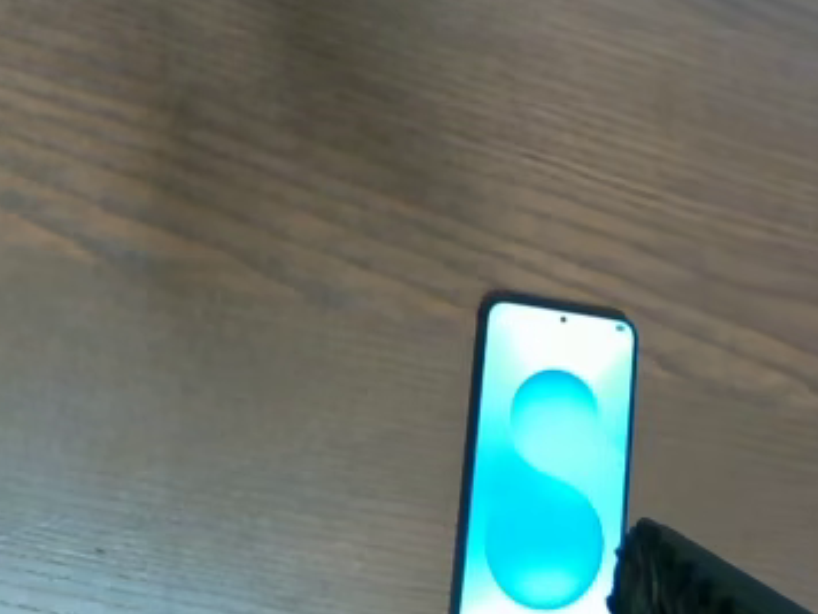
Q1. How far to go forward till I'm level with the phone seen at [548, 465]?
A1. About 187 millimeters.

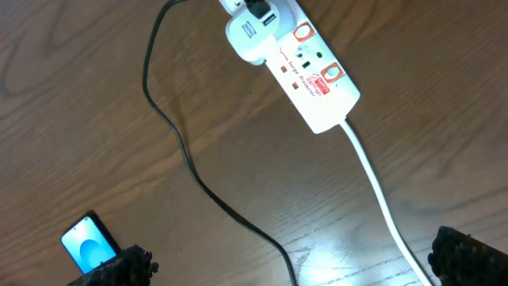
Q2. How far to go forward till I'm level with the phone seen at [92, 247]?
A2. About 248 millimeters.

